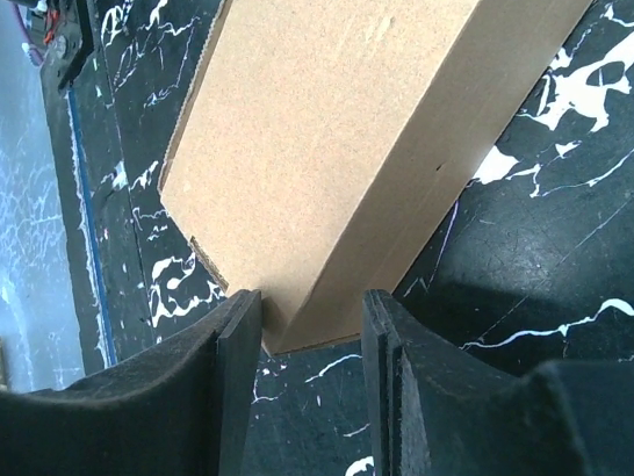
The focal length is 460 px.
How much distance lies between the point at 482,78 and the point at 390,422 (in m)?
0.092

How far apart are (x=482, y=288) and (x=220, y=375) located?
0.309 feet

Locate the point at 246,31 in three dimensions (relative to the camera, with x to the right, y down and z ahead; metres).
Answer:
(-0.024, -0.070, 0.156)

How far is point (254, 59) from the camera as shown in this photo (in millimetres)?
153

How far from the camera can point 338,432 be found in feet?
0.640

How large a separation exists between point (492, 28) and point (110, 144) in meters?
0.322

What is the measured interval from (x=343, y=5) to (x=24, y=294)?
1.719 feet

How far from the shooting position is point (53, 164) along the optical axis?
1.444 feet

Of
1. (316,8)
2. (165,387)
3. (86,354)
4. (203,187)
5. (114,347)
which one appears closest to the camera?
(165,387)

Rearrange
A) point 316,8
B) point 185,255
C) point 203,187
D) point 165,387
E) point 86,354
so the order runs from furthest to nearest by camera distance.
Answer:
point 86,354 > point 185,255 > point 203,187 > point 316,8 > point 165,387

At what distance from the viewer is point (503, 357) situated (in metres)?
0.147

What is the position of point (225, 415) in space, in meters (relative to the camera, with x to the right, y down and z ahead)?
(-0.021, 0.040, 0.104)

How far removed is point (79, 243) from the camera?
0.392m

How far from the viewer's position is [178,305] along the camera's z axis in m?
0.284

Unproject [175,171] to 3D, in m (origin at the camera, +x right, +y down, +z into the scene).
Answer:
(-0.057, -0.027, 0.186)

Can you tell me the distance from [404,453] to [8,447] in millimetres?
73

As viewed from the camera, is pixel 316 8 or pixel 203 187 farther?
pixel 203 187

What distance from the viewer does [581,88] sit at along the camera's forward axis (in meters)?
0.132

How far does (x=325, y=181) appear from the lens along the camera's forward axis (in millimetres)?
131

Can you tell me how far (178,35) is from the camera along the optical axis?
287mm

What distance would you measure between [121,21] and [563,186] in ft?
1.095

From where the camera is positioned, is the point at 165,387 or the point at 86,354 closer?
the point at 165,387

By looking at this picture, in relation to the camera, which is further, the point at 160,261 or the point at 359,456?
the point at 160,261
